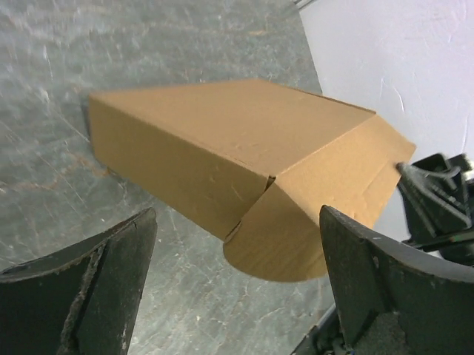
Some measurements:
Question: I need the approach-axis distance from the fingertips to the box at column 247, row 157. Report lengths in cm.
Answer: ~4.1 centimetres

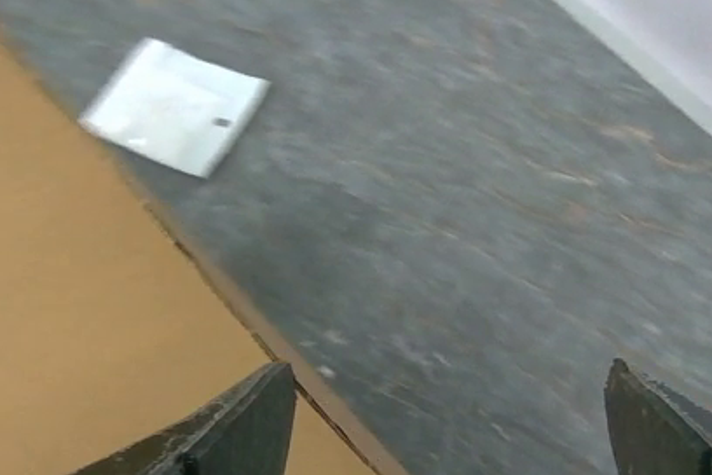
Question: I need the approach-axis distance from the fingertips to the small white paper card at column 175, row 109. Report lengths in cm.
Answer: ~35.2 centimetres

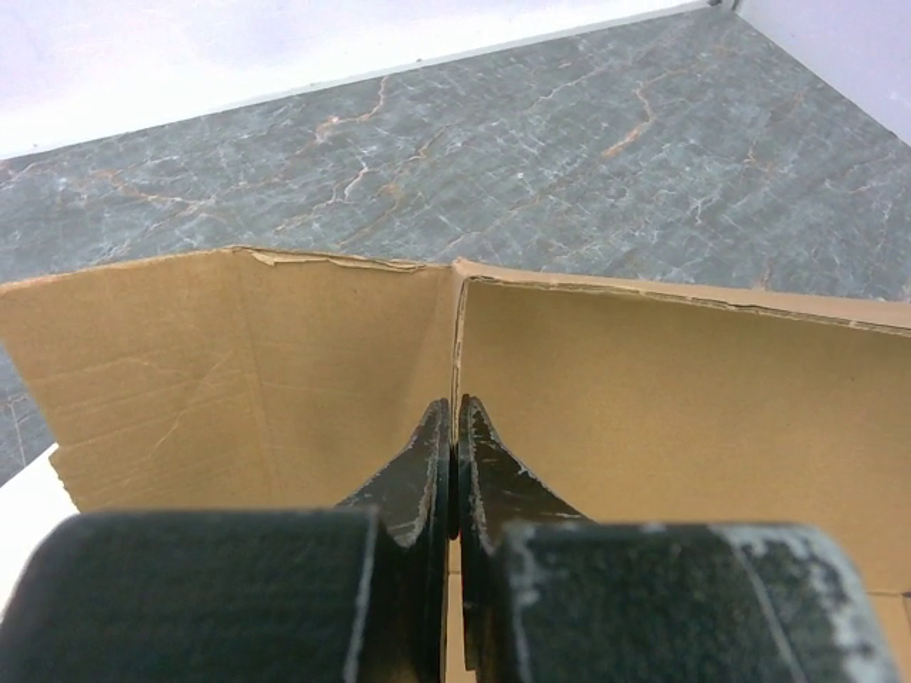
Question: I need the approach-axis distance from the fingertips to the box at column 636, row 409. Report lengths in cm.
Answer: ~2.5 centimetres

